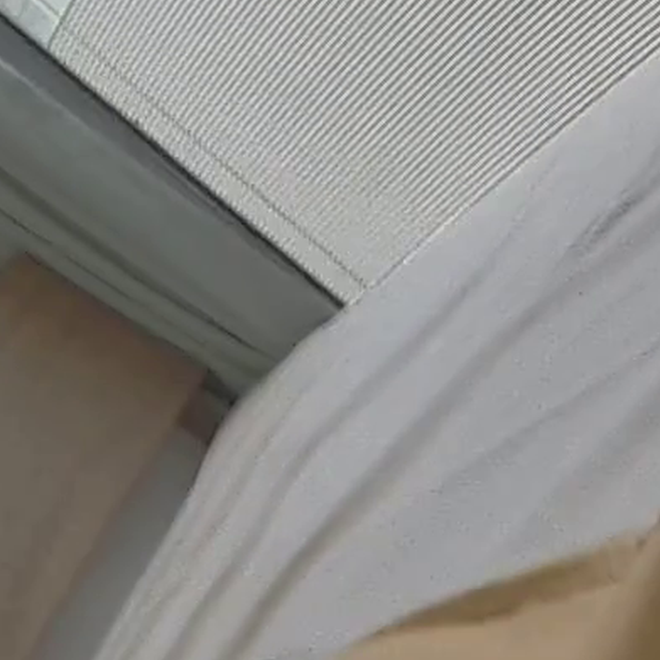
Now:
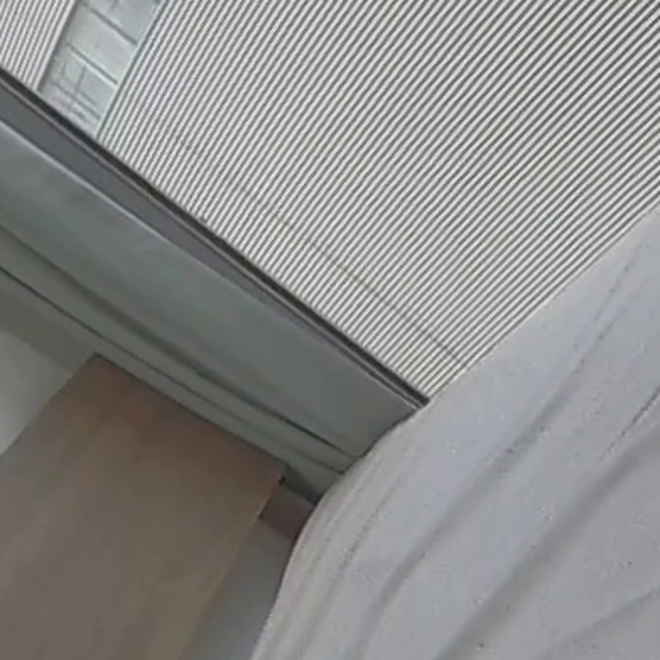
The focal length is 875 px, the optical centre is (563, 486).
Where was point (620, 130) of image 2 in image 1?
[554, 44]
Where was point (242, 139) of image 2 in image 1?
[181, 38]
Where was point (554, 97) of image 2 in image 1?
[491, 8]
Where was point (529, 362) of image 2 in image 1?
[450, 257]
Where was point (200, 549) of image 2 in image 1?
[116, 445]
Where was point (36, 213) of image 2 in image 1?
out of view
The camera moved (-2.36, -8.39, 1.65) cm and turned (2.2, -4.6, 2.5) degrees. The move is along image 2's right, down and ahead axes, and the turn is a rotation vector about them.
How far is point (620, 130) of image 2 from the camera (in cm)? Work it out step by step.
Same point in image 1: (554, 44)
Lens distortion: too large to triangulate
Depth by eye ≈ 113.8 cm
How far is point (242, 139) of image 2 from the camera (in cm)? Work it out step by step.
Same point in image 1: (181, 38)
Lens distortion: too large to triangulate
Depth by eye ≈ 123.1 cm
